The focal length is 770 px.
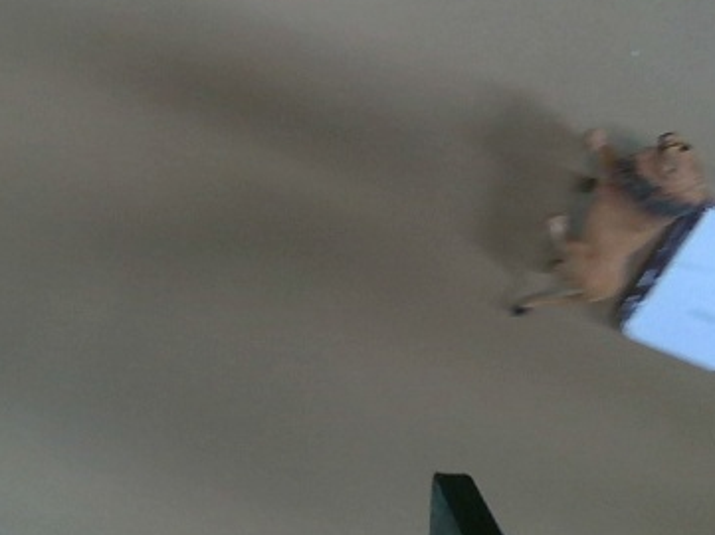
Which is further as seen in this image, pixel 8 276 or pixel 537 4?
pixel 8 276

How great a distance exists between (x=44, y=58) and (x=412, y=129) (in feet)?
0.621

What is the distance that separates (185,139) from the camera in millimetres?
384

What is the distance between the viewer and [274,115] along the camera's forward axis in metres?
0.385

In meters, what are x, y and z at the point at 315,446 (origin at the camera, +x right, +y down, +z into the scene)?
(-0.027, 0.110, 0.485)

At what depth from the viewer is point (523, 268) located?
443 mm

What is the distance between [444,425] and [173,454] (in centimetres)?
16.7

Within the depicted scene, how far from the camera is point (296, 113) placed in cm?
38.6

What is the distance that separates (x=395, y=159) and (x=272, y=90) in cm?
7.4

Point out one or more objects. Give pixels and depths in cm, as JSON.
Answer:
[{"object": "phone", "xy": [714, 288], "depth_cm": 43.9}, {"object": "lion statue", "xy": [614, 224], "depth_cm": 38.3}]

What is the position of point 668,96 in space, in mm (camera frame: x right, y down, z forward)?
(157, -88, 405)

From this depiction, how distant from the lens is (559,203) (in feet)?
1.401

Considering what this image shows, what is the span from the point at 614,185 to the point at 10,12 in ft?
0.987

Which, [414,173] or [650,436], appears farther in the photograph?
[650,436]

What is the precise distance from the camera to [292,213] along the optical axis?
0.410 meters

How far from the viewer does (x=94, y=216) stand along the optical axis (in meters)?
0.397

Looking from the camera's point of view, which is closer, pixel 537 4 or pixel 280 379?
pixel 537 4

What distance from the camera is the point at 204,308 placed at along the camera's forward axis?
43.0 centimetres
